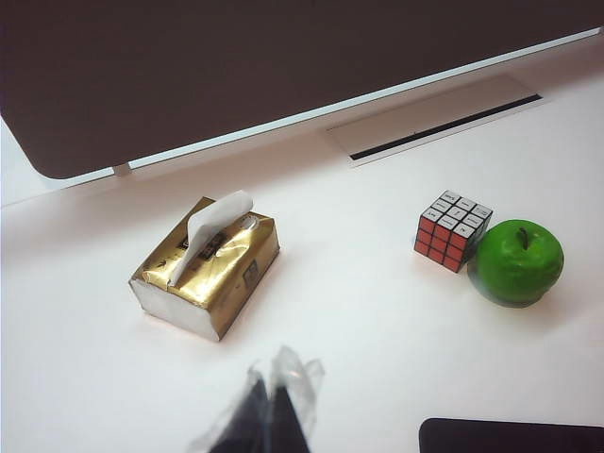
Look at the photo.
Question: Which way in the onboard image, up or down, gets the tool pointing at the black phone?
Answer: Down

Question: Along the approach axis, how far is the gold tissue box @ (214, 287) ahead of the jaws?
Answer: Approximately 270 mm

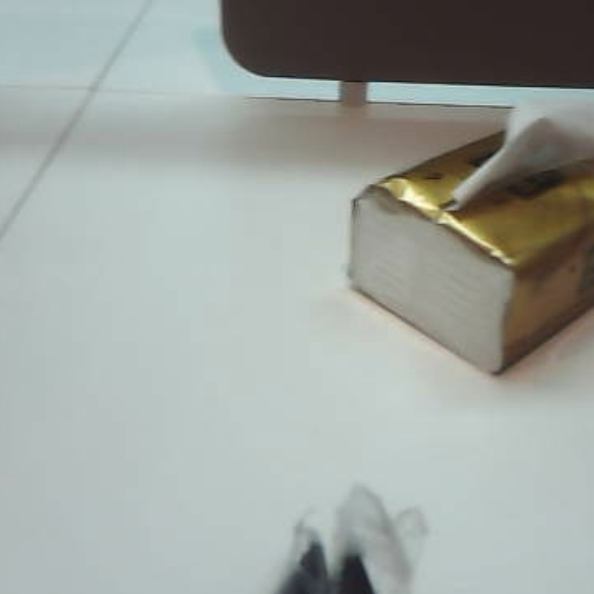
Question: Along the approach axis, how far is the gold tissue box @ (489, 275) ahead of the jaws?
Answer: Approximately 215 mm

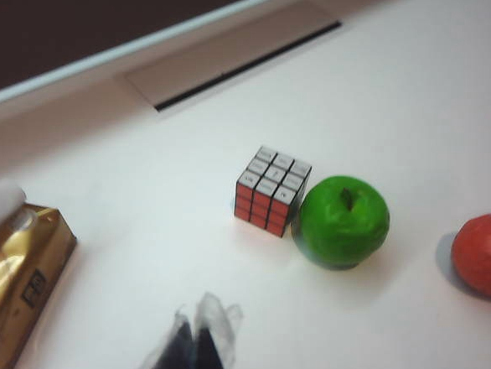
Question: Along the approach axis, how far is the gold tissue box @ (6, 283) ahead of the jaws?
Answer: Approximately 157 mm

